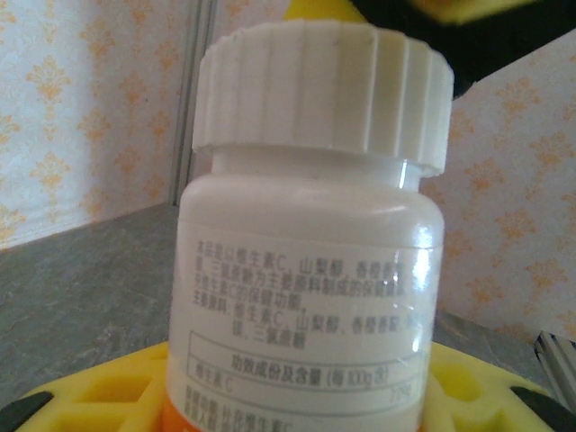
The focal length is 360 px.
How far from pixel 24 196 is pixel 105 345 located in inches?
10.25

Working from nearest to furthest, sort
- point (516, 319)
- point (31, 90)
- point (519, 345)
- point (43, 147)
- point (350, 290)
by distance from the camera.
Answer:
point (350, 290) → point (31, 90) → point (43, 147) → point (519, 345) → point (516, 319)

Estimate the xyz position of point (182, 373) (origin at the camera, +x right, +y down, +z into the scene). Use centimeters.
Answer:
(-1.6, 2.6, 5.7)

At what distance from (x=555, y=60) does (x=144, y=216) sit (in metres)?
0.70

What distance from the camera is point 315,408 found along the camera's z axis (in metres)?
0.05

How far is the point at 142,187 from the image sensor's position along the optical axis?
683 millimetres

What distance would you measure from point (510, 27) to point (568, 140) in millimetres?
547

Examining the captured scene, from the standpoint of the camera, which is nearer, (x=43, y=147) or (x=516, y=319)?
(x=43, y=147)

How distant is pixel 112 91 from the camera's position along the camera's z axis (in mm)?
549

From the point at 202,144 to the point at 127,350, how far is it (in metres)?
0.36

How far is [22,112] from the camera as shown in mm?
442

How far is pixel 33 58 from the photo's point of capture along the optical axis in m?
0.43

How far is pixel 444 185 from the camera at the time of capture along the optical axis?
585 mm

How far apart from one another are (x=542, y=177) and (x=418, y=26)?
0.55m

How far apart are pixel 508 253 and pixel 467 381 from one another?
0.61 metres

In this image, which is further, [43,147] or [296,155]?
[43,147]

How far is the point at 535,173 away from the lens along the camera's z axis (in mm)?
535

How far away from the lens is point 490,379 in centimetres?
6.4

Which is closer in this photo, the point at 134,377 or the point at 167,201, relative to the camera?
the point at 134,377

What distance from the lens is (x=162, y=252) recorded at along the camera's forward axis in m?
0.55

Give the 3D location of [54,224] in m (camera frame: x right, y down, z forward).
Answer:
(-0.347, 0.012, 0.531)

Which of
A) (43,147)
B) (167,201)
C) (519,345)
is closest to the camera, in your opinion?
(43,147)

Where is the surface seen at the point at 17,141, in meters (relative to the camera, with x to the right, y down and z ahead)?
(-0.339, -0.096, 0.446)
